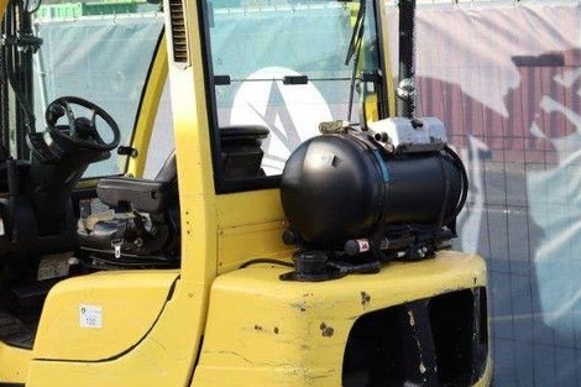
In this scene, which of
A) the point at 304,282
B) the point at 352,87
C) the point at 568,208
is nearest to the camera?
the point at 304,282

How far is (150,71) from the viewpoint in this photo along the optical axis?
699cm

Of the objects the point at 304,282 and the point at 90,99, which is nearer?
the point at 304,282

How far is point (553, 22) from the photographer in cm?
737

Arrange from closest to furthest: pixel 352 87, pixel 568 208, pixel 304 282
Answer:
pixel 304 282 < pixel 352 87 < pixel 568 208

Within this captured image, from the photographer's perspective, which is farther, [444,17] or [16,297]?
[444,17]

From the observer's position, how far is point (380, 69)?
242 inches

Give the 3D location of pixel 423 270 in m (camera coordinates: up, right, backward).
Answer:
(-0.29, 0.51, -5.40)

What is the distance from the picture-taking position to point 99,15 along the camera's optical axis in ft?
24.7

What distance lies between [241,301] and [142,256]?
733 mm

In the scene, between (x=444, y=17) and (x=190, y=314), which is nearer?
(x=190, y=314)

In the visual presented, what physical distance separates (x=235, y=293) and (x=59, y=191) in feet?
6.05

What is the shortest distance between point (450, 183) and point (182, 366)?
1.28 m

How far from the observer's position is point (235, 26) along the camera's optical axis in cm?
544

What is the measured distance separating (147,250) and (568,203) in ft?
8.97

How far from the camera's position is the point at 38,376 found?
18.9ft

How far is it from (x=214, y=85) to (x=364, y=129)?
0.67 metres

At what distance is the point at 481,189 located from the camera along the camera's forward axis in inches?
306

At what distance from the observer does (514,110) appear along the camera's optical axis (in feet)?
24.9

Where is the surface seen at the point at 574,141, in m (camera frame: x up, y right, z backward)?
(0.27, 1.46, -7.39)

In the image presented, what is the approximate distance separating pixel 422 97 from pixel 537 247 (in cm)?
109

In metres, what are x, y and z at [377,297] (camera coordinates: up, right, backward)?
(-0.37, 0.31, -5.06)

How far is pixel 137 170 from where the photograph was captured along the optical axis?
708cm
